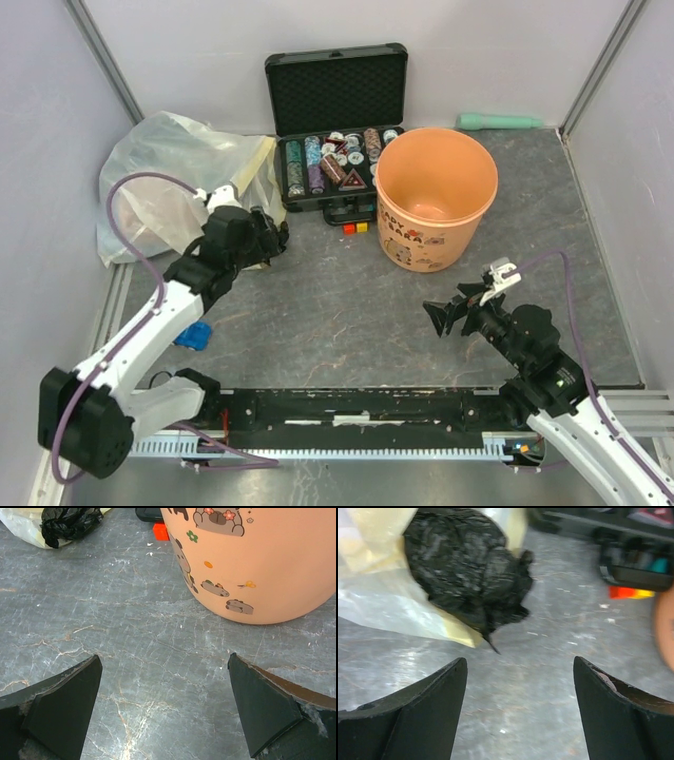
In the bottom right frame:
Which way is the black bag near x=464, y=565 from the fingertips, left or right, and how far? Answer: 0.059 m to the left
Distance of the black bag near x=464, y=565 from the lens? Answer: 0.240 m
